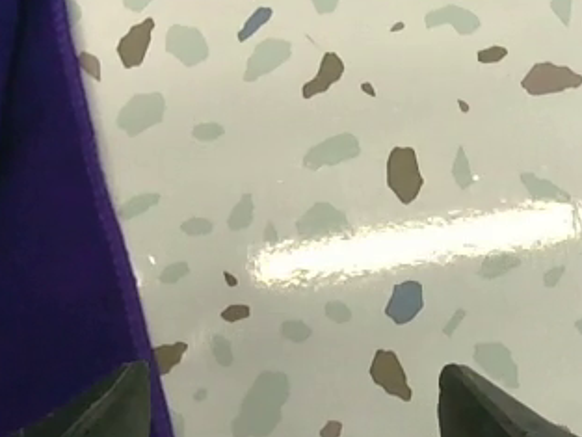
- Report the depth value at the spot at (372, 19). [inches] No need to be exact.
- 11 inches
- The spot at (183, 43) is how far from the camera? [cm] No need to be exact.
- 28 centimetres
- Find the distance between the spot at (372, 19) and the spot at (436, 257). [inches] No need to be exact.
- 4 inches
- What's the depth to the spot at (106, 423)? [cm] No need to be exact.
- 11 centimetres
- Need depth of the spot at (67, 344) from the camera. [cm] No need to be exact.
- 27 centimetres
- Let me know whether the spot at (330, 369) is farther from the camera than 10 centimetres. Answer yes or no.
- yes
